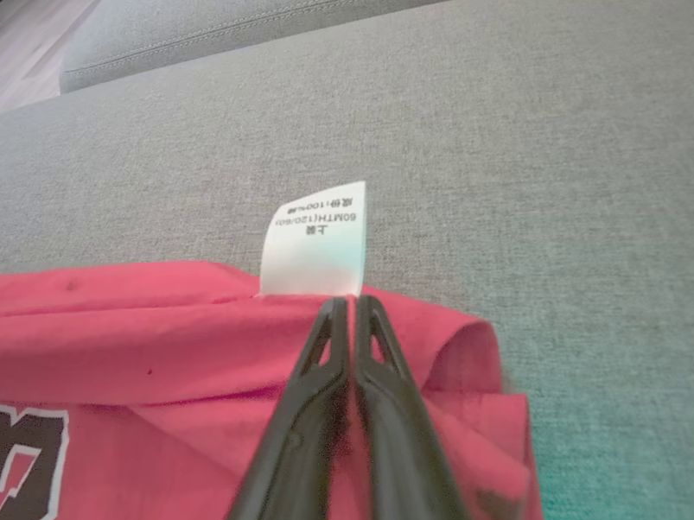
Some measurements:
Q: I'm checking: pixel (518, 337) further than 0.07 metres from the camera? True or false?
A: True
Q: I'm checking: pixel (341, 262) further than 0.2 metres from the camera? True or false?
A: False
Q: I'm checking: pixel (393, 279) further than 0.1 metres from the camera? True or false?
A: True
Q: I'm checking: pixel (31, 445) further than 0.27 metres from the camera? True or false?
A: False
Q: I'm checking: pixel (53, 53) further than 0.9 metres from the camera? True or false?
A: True
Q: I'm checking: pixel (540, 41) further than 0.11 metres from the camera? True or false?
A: True
